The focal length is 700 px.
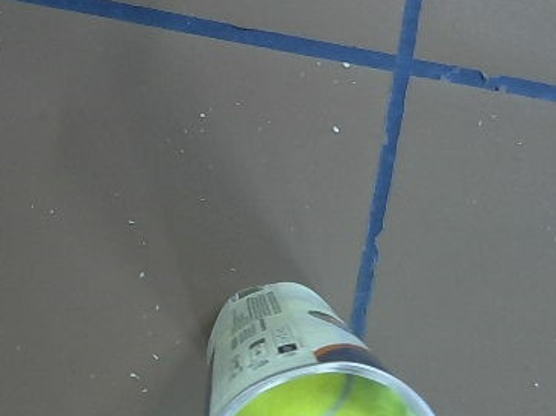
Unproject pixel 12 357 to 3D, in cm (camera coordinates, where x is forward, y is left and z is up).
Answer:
(39.7, 15.0, -8.5)

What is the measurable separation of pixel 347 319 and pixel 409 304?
3.8 cm

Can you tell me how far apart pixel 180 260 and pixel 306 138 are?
10.0cm

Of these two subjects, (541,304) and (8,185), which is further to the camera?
(541,304)

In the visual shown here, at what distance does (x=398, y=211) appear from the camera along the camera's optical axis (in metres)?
0.411

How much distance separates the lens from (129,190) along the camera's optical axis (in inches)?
15.68

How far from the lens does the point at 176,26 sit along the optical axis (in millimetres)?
397

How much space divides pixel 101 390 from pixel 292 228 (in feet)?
0.471

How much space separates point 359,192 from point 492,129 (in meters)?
0.087

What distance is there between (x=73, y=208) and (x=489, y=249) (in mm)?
242

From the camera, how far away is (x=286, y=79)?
15.85 inches

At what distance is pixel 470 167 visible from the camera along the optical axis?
41.4 centimetres

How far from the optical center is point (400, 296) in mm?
414

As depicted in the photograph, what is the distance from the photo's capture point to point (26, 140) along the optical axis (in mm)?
393

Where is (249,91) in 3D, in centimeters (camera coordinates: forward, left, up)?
(40.1, 1.6, 6.6)

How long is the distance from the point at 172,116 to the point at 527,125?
0.679ft

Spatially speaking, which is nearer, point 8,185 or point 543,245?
point 8,185

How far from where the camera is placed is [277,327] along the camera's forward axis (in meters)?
0.265

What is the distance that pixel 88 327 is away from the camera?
399 millimetres

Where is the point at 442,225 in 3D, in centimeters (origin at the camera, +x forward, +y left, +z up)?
(41.4, -9.6, -1.0)
